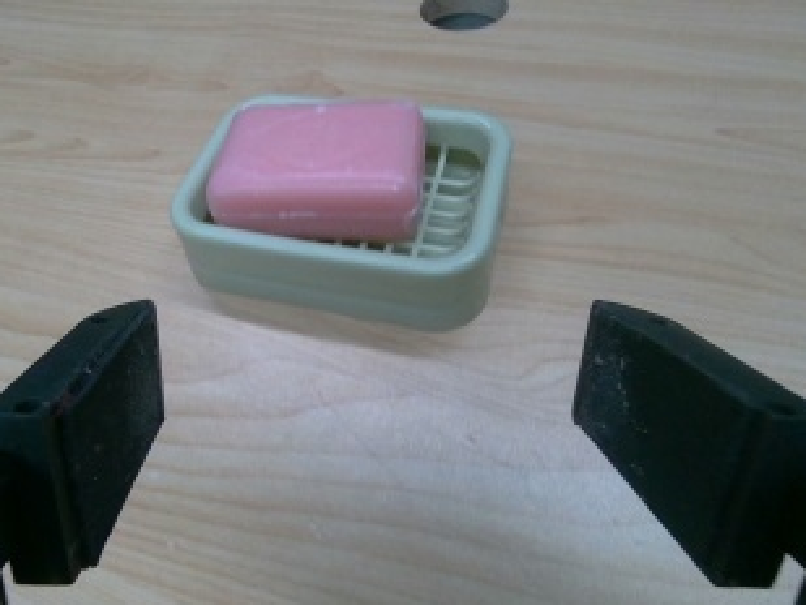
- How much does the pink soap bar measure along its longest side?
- Around 7.5 cm, longest side.
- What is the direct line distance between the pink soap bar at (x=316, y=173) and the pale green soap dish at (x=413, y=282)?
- ~5.2 cm
